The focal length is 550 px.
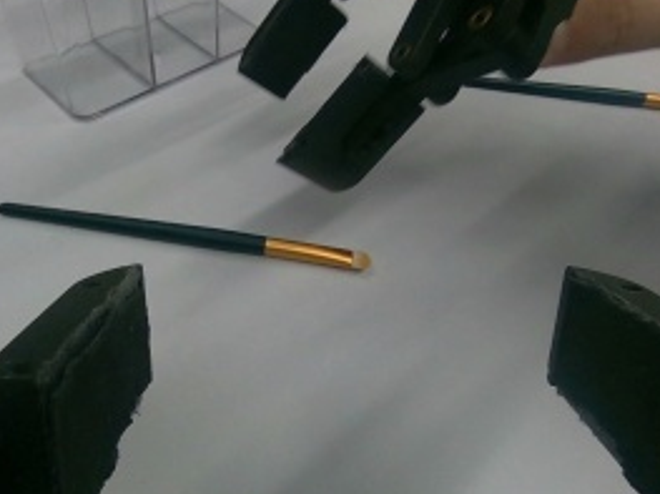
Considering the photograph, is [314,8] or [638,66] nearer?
[314,8]

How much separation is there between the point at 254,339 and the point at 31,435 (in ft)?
0.46

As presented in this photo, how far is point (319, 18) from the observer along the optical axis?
201 millimetres

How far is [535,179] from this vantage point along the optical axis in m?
0.28

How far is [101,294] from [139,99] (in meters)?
0.22

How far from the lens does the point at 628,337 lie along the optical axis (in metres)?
0.08

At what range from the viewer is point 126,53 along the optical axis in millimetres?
251

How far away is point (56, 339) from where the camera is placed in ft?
0.22

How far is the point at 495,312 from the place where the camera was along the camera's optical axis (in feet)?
0.73

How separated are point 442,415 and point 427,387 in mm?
11

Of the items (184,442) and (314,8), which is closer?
(184,442)

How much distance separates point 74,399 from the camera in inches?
2.60

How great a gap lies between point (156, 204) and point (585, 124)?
239 millimetres

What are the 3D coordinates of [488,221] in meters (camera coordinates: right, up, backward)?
(0.072, 0.011, -0.255)

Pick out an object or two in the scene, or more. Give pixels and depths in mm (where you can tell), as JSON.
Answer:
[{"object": "brush", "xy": [186, 236], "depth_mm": 220}, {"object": "clear plastic organizer", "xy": [111, 23]}]

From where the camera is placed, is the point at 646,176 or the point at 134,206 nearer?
the point at 134,206

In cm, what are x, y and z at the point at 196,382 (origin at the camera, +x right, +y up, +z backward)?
(-4.6, -4.7, -18.5)

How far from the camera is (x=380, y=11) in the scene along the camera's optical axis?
362mm
